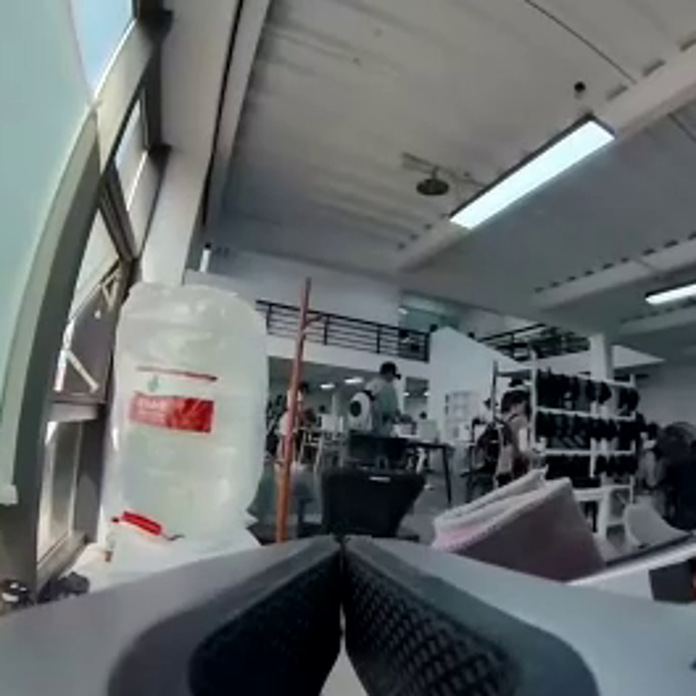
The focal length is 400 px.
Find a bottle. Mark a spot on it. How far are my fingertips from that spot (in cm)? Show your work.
Where the fingertips would meet: at (363, 522), depth: about 11.0 cm
Bottle: at (185, 441), depth: about 63.2 cm
Forward = object depth - fingertip depth = 63.2 - 11.0 = 52.2 cm
Right of the fingertips: about -25.9 cm
Down from the fingertips: about 11.8 cm
Distance = sqrt(forward^2 + right^2 + down^2) = sqrt(52.2^2 + (-25.9)^2 + 11.8^2) = 59.5 cm
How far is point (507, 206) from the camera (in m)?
2.27
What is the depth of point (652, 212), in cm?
254.8
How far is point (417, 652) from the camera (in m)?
0.07
